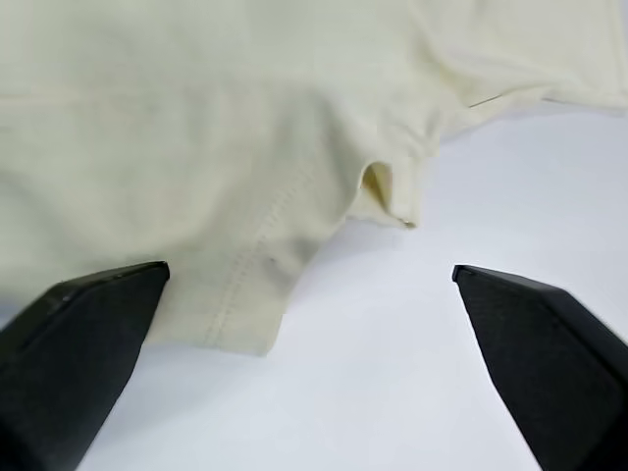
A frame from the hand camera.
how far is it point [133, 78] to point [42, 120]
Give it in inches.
1.1 inches
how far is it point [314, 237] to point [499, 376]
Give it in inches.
2.5 inches
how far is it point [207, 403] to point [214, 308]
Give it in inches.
1.3 inches
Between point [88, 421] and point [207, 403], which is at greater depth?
Point [207, 403]
